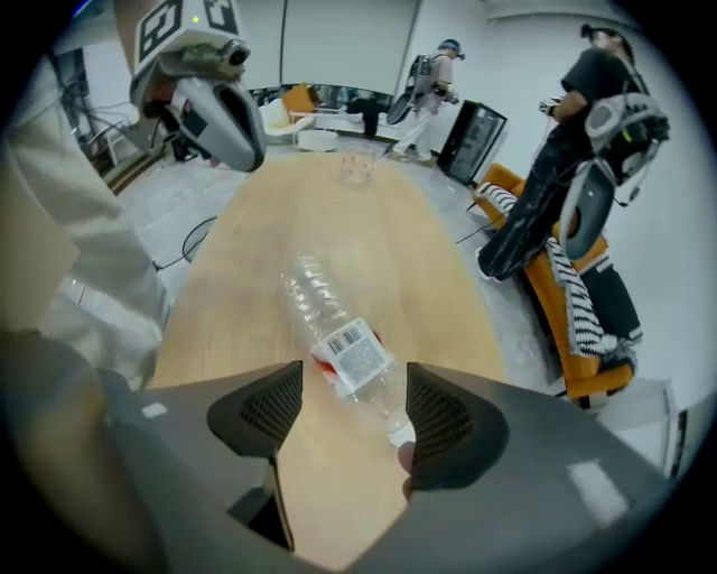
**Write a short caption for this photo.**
A gripper reaches toward a plastic bottle on a wooden table.

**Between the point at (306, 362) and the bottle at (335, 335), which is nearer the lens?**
bottle at (335, 335)

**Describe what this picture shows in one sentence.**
A fisheye view from a gripper shows a clear plastic bottle lying on a wooden table, with people wearing backpacks and seating in the room behind it.

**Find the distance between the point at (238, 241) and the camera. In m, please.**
0.252

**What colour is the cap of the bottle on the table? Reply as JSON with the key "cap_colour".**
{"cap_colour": "white"}

